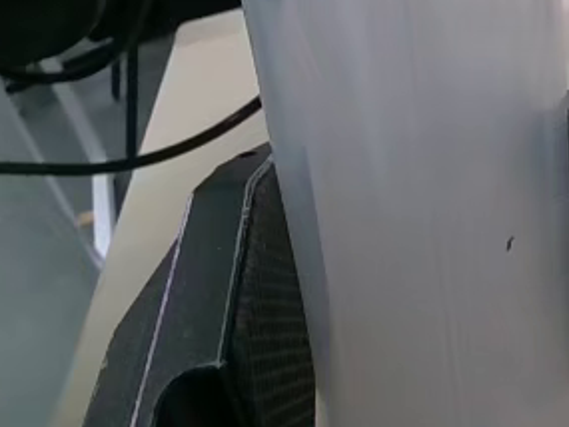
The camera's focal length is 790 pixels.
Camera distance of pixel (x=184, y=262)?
76 mm.
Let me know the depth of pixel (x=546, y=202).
78 mm.
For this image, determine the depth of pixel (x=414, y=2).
71 mm.
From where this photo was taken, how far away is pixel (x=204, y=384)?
63 mm.
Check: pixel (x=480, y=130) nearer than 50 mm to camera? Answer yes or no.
No.
